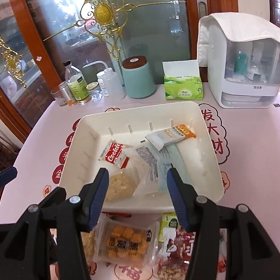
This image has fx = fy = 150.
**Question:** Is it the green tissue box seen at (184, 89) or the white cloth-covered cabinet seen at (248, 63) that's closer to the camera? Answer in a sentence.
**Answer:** Measured from the camera, the closer of the green tissue box seen at (184, 89) and the white cloth-covered cabinet seen at (248, 63) is the white cloth-covered cabinet.

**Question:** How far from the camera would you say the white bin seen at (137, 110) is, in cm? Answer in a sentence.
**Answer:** Seen from the camera, the white bin seen at (137, 110) lies at a depth of 36.5 cm.

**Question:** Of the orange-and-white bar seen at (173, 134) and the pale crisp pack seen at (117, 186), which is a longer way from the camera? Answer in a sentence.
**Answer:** Of the pair the orange-and-white bar seen at (173, 134) and the pale crisp pack seen at (117, 186), the one farther out is the orange-and-white bar.

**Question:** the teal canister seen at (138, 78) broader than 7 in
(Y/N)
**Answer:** N

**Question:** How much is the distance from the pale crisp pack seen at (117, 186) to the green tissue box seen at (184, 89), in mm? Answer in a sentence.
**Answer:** A string stretched from the pale crisp pack seen at (117, 186) to the green tissue box seen at (184, 89) would measure 346 mm.

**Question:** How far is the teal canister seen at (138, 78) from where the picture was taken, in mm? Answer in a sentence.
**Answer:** The camera sees the teal canister seen at (138, 78) at a depth of 463 mm.

